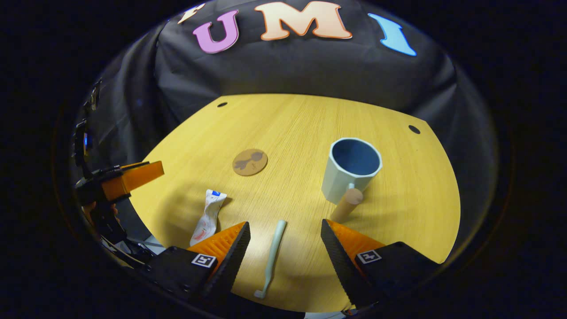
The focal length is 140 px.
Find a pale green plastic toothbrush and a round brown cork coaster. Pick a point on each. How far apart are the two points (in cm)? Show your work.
Pale green plastic toothbrush: pixel (271, 256), depth: about 16.7 cm
Round brown cork coaster: pixel (250, 162), depth: about 31.2 cm
Offset in the image plane: about 16.8 cm
Depth offset = 31.2 - 16.7 = 14.5 cm
Distance = sqrt(offset in the image plane^2 + depth offset^2) = sqrt(16.8^2 + 14.5^2) = 22.2 cm
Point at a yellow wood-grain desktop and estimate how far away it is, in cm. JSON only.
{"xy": [301, 120], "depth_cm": 41.5}
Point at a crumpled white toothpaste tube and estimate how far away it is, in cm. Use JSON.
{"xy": [208, 216], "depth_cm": 19.8}
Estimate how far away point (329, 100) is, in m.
0.516
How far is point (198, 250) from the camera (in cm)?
7.5
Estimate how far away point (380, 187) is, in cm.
23.2
